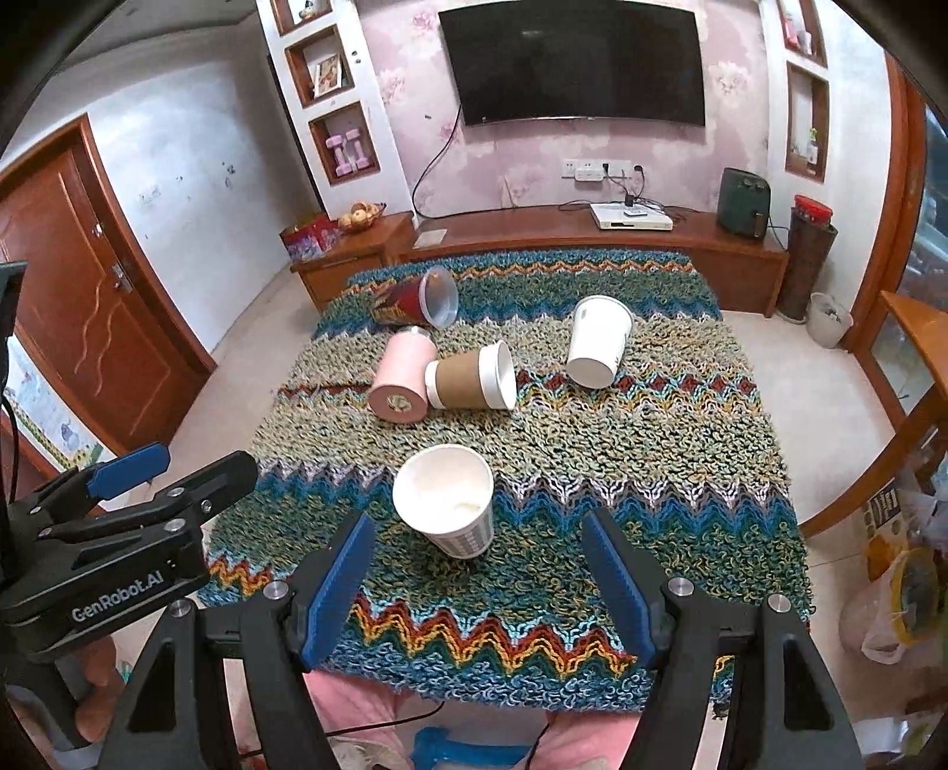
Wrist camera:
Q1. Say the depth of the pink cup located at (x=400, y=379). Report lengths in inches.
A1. 14.5 in

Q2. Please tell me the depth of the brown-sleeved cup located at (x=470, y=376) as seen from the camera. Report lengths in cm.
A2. 35.9 cm

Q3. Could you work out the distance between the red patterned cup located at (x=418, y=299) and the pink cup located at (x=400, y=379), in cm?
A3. 15.0 cm

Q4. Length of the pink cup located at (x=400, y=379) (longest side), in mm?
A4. 108 mm

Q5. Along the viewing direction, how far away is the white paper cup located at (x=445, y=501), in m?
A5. 0.255 m

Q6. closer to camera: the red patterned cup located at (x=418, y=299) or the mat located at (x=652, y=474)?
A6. the mat

